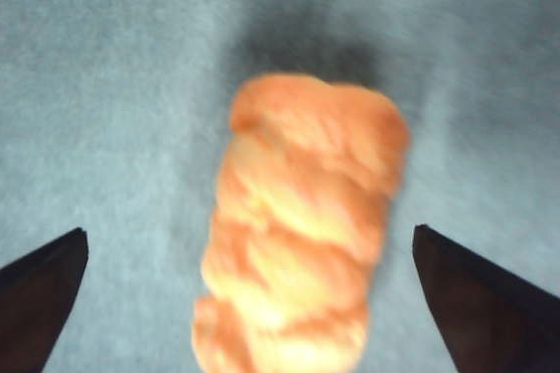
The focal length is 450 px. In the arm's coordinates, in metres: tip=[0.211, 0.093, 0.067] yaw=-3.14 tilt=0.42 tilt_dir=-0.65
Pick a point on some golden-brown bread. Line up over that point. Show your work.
Golden-brown bread: pixel (307, 225)
Where the gripper would land: (260, 233)
Gap right in the image: about 0.013 m
Gap up in the image: about 0.003 m
Image right, in the arm's axes = (cos(yaw), sin(yaw)) = (cos(-3.14), sin(-3.14)) = (-1.000, -0.002)
Image up, in the arm's axes = (-sin(yaw), cos(yaw)) = (0.002, -1.000)
Move = gap right * image right + gap up * image up = 0.013 * (-1.000, -0.002) + 0.003 * (0.002, -1.000) = (-0.013, -0.003) m
New position = tip + move = (0.211, 0.093) + (-0.013, -0.003) = (0.198, 0.090) m
Length of the move = sqrt((-0.013)^2 + (-0.003)^2) = 0.013 m
Already lined up (within 0.02 m)? 0.013 < 0.02, so yes
